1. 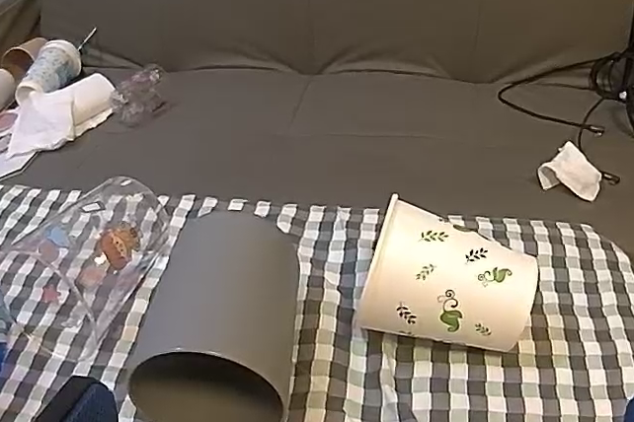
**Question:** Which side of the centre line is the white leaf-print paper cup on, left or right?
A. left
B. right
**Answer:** B.

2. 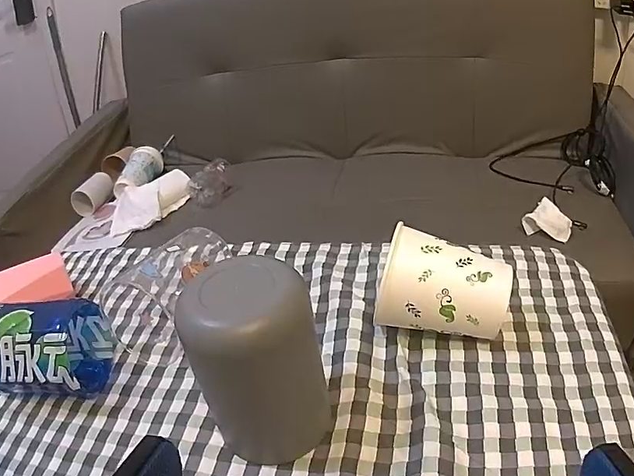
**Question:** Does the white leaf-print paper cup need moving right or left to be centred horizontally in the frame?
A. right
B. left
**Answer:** B.

